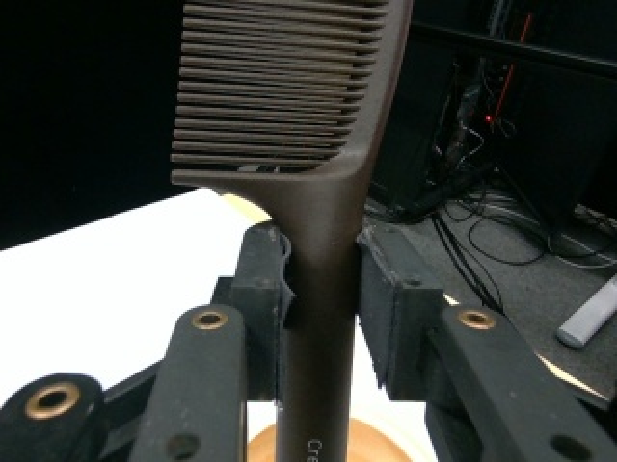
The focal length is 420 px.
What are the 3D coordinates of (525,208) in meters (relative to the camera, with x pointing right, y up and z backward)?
(0.876, 0.090, -1.744)

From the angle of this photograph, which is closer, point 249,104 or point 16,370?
point 249,104

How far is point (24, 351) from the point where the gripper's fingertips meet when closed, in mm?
296

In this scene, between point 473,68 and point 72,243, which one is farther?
point 473,68

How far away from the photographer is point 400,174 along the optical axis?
1634 mm

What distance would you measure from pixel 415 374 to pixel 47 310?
1.147 ft

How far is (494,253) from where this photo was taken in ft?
5.038

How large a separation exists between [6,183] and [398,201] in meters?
1.383

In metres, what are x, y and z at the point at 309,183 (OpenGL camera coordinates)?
(0.000, 0.010, -0.088)

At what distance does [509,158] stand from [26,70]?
1698 millimetres

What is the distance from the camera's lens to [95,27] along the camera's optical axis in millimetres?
478

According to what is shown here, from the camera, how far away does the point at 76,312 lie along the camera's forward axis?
13.14 inches

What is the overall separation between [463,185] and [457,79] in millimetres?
435

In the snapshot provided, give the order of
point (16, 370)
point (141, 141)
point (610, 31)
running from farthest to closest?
point (610, 31) → point (141, 141) → point (16, 370)

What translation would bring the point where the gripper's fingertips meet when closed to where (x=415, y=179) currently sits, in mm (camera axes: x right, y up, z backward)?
(396, 198, -1484)

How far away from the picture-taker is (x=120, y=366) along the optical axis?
297 millimetres

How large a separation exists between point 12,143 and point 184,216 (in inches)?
9.45

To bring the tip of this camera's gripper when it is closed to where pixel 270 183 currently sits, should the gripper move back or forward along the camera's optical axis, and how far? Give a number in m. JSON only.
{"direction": "back", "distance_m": 0.024}

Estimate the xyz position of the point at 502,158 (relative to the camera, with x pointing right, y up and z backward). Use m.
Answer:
(0.802, 0.301, -1.784)

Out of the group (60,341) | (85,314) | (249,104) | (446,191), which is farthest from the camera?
(446,191)

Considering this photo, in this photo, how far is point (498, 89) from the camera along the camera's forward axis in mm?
1697

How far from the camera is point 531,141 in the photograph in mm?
1583

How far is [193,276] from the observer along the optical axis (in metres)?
0.381

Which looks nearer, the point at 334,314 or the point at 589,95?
the point at 334,314

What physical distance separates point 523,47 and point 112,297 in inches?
35.47

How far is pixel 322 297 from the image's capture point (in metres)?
0.092

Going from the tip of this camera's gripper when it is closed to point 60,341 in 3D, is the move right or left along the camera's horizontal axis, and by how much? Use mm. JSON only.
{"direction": "left", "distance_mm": 192}
